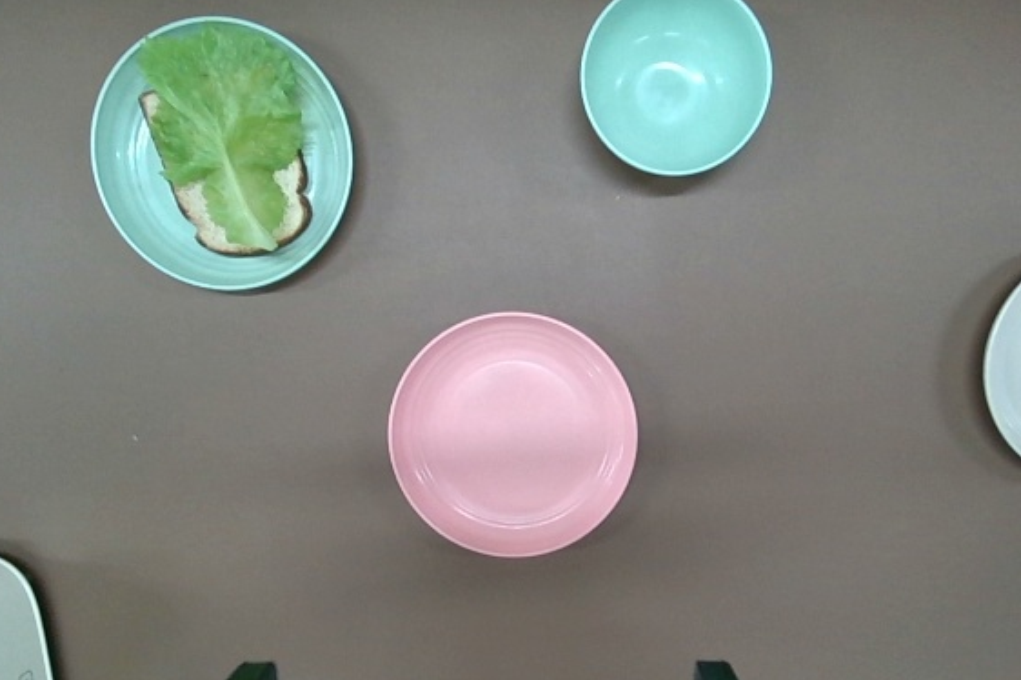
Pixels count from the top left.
Q: Is the pink plate @ (513, 413) too broad to fit between fingers with a 10 cm opening?
A: Yes.
Q: Could you work out how the pink plate @ (513, 413) must move to reach the green bowl @ (678, 62), in terms of the camera's left/right, up/down and forward/back? Measure in centimeters.
A: 12.6 to the right / 26.4 up / 5.4 back
Q: On the screen, which way vertically is the green lettuce plate @ (133, 186) from the green bowl @ (678, 62)? Up or down?
A: down
Q: Going by the photo, to move the green bowl @ (678, 62) to where the green lettuce plate @ (133, 186) is, would you go right or left?
A: left
